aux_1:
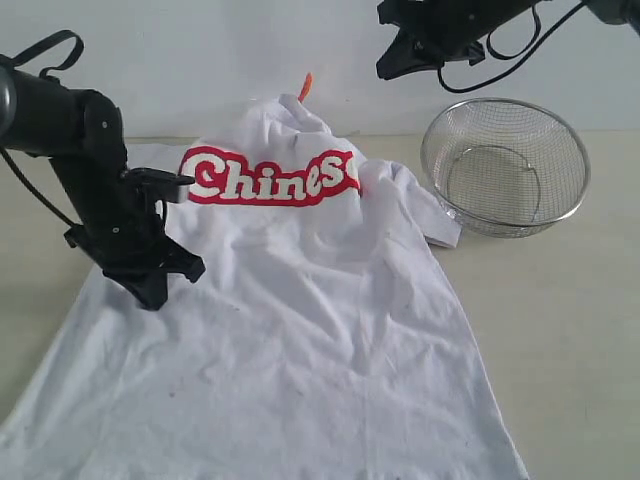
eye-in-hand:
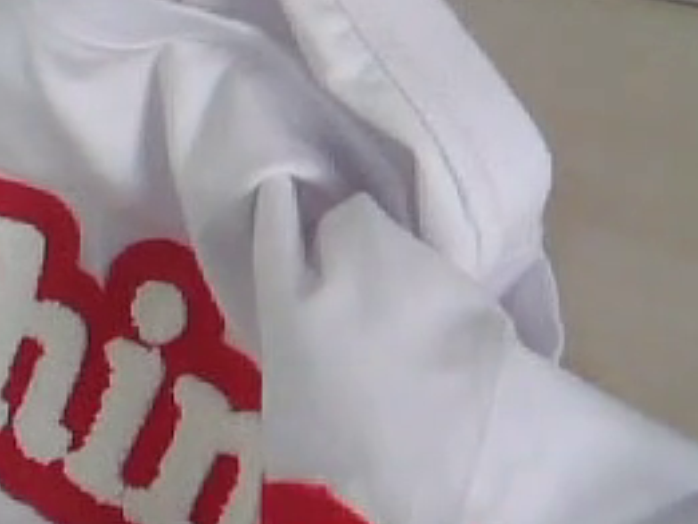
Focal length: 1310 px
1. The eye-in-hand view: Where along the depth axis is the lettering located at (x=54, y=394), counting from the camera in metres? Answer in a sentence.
The camera sees the lettering located at (x=54, y=394) at a depth of 0.362 m.
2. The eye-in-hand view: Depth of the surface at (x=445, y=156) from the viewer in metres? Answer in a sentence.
The distance between the lens and the surface at (x=445, y=156) is 0.281 m.
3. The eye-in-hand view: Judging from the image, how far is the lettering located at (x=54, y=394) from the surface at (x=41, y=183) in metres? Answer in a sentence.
distance from the lettering located at (x=54, y=394) to the surface at (x=41, y=183) is roughly 0.059 m
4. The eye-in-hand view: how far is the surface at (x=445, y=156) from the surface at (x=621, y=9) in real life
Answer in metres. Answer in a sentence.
As the crow flies, the surface at (x=621, y=9) to the surface at (x=445, y=156) is 0.082 m.
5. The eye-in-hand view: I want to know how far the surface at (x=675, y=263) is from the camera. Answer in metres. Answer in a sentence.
Along the camera's viewing axis, the surface at (x=675, y=263) is 0.308 m out.
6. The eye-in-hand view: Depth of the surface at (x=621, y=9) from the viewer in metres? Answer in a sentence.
The z-distance from the camera to the surface at (x=621, y=9) is 0.336 m.
